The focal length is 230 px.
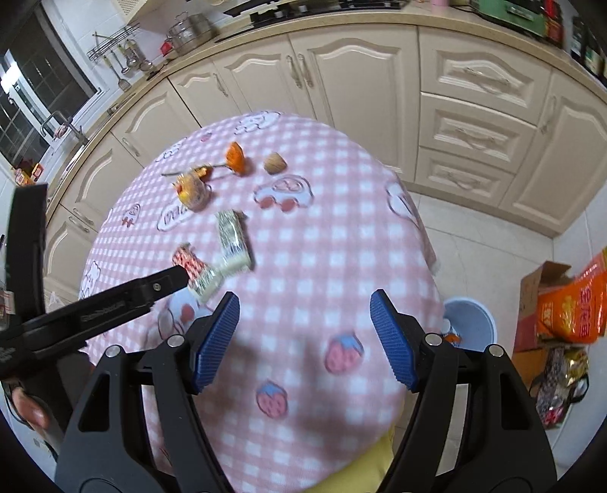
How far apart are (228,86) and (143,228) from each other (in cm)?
86.5

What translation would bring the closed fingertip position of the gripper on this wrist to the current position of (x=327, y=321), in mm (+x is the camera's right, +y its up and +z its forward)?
(15, -28, 35)

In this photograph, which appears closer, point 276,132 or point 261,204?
point 261,204

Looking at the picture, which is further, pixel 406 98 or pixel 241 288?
pixel 406 98

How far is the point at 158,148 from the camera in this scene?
3.397 feet

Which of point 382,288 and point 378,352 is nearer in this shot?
point 378,352

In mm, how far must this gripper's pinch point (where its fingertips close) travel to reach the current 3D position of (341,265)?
61

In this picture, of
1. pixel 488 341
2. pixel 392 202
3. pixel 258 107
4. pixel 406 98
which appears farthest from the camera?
pixel 258 107

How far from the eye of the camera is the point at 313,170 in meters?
0.241

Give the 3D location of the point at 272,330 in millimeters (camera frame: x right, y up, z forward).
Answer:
(-26, -76, 172)

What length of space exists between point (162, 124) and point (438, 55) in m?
1.280

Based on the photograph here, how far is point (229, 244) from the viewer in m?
0.213

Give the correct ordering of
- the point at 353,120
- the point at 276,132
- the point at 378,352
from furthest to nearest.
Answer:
the point at 353,120 → the point at 276,132 → the point at 378,352

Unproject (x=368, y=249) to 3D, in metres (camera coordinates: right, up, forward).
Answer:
(0.051, -0.013, 0.182)

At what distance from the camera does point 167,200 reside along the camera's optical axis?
30.5 cm

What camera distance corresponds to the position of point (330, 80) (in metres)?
0.665

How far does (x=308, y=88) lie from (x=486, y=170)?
71.5 cm

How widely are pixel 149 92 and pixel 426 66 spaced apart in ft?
4.090

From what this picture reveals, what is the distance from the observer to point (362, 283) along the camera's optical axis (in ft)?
0.558

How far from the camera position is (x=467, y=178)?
72.8cm

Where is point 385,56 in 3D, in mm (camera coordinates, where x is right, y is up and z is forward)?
(230, 505, 498)

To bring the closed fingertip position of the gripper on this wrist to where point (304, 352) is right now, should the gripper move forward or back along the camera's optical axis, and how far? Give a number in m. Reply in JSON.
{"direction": "forward", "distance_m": 0.027}

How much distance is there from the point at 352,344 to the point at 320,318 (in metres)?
0.031

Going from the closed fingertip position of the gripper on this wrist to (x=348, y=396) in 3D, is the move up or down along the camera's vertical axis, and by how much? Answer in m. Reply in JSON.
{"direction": "down", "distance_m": 0.076}

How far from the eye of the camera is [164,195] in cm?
31.5

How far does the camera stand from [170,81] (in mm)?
924

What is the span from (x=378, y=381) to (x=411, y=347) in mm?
86
